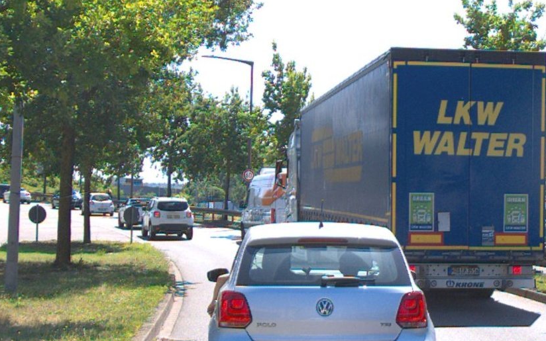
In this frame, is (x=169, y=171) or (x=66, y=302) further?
(x=169, y=171)

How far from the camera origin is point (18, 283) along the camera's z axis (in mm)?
20769

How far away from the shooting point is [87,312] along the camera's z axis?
1516 centimetres

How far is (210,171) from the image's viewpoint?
245 feet

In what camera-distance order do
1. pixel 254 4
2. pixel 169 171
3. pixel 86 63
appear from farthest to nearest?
pixel 169 171
pixel 254 4
pixel 86 63

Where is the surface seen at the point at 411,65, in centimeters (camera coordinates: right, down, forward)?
(218, -156, 1677)

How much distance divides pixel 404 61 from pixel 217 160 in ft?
189

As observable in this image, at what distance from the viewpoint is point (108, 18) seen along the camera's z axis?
13294 millimetres

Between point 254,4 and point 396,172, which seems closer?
point 396,172

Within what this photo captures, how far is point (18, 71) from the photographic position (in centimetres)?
1324

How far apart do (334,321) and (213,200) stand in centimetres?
6894

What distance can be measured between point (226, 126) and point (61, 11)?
4677 centimetres

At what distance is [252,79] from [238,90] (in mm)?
6331

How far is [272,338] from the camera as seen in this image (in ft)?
23.8

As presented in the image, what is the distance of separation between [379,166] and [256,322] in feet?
36.2

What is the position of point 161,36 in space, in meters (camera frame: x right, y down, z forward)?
(-1.45, -1.67, 14.15)

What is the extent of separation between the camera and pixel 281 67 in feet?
166

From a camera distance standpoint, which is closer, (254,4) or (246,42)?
(246,42)

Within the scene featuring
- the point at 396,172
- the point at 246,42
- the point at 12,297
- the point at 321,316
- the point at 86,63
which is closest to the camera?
the point at 321,316

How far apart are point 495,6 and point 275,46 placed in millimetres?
25548

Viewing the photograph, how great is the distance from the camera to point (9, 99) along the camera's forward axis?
16.1m

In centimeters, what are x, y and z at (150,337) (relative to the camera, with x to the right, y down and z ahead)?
(-141, 184, 1236)

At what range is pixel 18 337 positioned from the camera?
40.0ft
